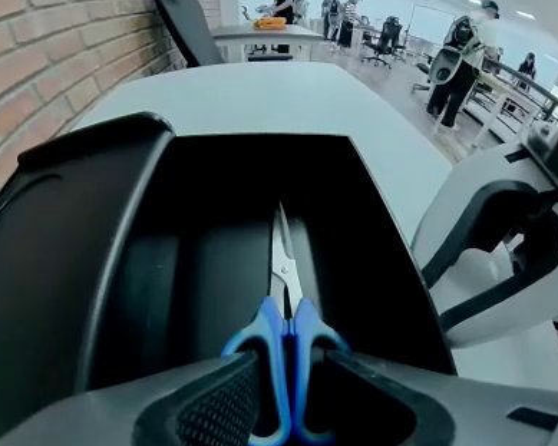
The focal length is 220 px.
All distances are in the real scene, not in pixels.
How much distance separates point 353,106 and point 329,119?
7.9 cm

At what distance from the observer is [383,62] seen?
3.648 m

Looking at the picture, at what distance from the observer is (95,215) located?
0.279ft

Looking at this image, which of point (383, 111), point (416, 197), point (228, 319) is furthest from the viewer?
point (383, 111)

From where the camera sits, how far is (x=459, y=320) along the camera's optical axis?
0.251ft

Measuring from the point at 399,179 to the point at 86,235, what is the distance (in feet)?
0.884

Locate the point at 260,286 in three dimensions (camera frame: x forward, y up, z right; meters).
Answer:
(0.154, -0.046, -0.014)

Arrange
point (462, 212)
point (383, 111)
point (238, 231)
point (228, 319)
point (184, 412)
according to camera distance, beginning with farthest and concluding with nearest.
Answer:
point (383, 111)
point (238, 231)
point (228, 319)
point (462, 212)
point (184, 412)

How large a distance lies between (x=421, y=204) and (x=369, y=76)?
150.57 inches

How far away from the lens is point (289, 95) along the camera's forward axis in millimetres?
362

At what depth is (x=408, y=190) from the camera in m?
0.217

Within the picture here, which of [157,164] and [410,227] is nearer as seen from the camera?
[157,164]

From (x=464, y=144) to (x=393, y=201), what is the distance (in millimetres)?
2520

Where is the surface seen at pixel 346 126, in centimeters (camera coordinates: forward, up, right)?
(29.4, 13.9, 9.4)

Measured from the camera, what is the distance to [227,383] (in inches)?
2.58

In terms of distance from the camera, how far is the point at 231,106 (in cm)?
33.0

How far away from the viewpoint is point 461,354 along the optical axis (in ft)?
0.395

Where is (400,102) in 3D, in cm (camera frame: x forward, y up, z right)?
(238.8, 156.2, 149.7)

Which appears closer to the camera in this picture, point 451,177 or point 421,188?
point 451,177

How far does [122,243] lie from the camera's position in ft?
0.258

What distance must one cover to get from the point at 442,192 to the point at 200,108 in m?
0.356

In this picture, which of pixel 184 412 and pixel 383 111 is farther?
pixel 383 111
